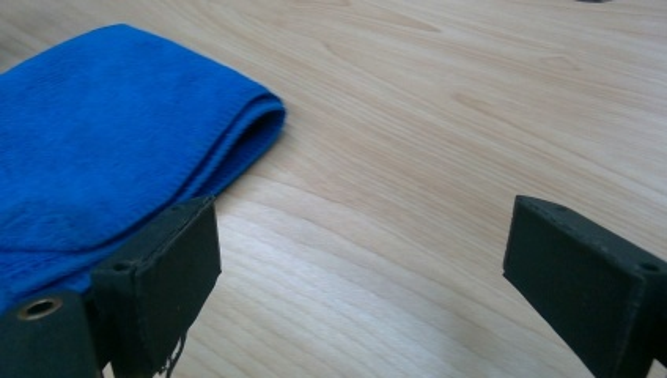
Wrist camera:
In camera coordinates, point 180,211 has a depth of 84 mm.
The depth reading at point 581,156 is 159 mm.
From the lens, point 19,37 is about 259 mm away.
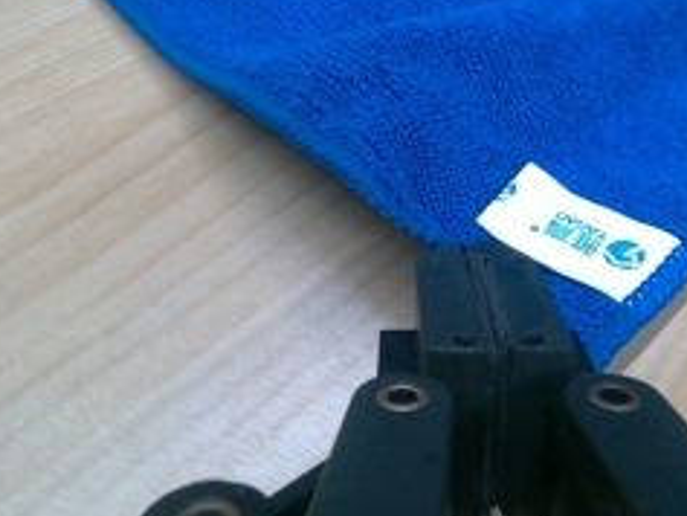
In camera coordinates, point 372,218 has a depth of 128 mm.
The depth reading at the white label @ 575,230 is 120 mm.
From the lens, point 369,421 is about 68 mm away.
